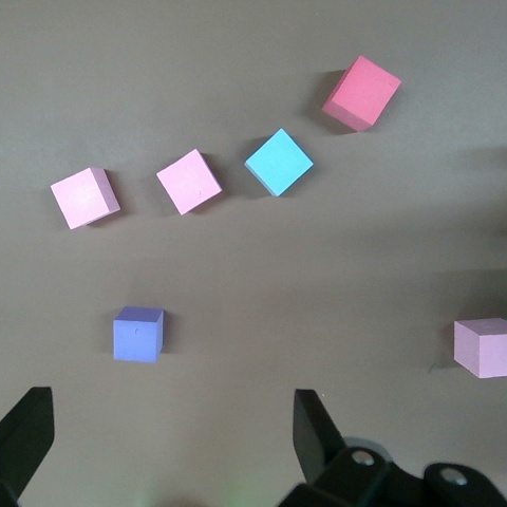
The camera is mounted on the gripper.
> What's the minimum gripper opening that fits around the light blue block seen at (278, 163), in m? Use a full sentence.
The light blue block seen at (278, 163) has a width of 0.063 metres.
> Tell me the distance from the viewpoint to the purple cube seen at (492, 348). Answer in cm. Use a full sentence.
The distance from the camera to the purple cube seen at (492, 348) is 52.6 centimetres.
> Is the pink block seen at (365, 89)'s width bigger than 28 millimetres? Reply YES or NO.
YES.
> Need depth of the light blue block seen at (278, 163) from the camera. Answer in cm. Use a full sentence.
The z-distance from the camera to the light blue block seen at (278, 163) is 50.7 centimetres.
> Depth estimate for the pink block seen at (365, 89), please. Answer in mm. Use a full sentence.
From the lens, the pink block seen at (365, 89) is about 486 millimetres away.
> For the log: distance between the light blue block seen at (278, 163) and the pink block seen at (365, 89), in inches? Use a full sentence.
The vector from the light blue block seen at (278, 163) to the pink block seen at (365, 89) has a length of 5.2 inches.
